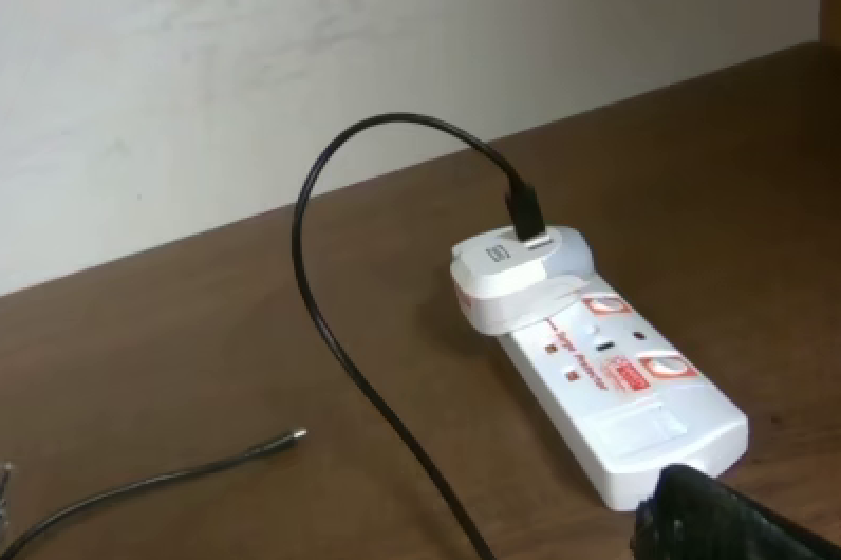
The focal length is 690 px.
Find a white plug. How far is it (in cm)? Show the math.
Pixel: (522, 280)
Edges: (459, 295), (591, 251)
Size in pixels = √((591 − 459)² + (295 − 251)²) = 139 px
True size ≈ 7.1 cm
Depth = focal length × true size ÷ size in pixels = 690 × 7.1 ÷ 139 = 35.2 cm
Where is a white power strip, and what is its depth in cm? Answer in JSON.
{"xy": [643, 415], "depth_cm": 28.6}
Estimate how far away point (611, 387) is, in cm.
30.5
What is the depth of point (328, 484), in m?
0.330
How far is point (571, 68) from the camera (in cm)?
62.7
